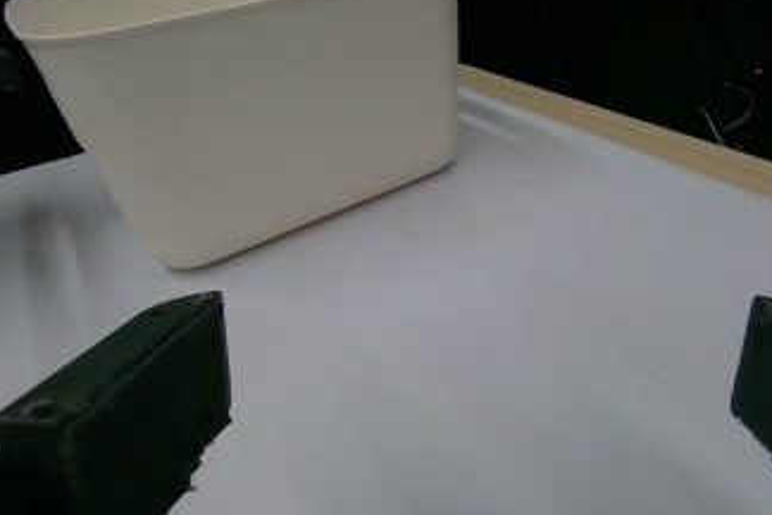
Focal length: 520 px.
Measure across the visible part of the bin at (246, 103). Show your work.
Real size ≈ 24.4 cm
Edges: (70, 126), (458, 126)
Apparent size = 458 - 70 = 388 px
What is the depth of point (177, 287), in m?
0.323
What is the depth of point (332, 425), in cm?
23.3
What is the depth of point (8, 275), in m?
0.347
